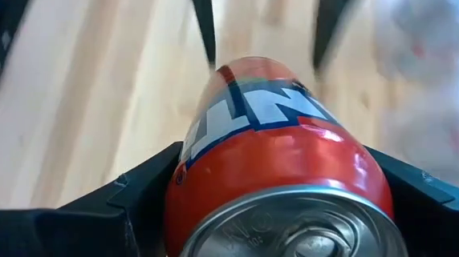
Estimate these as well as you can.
Query: What's the depth of the red can at (280, 168) in this frame, in centimetres?
Result: 6.1 centimetres
